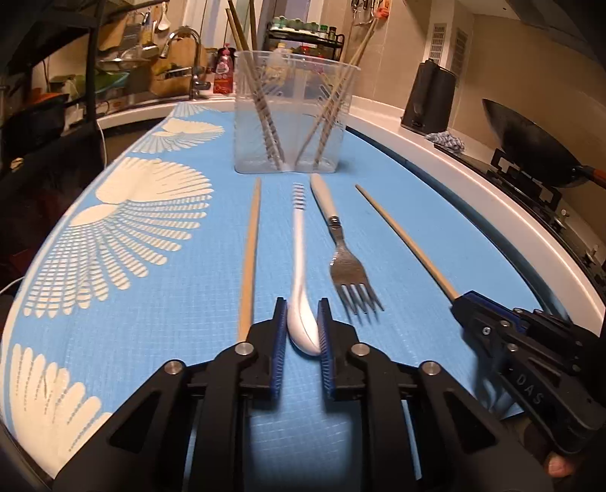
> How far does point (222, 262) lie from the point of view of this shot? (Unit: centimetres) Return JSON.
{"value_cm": 15.4}
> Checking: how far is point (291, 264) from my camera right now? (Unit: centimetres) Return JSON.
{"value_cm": 16.1}
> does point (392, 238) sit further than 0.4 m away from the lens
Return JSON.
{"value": false}
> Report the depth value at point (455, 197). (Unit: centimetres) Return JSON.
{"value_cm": 30.7}
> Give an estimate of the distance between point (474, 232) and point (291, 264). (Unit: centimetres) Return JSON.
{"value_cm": 25.1}
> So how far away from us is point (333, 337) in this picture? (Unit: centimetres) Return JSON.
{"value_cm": 8.7}
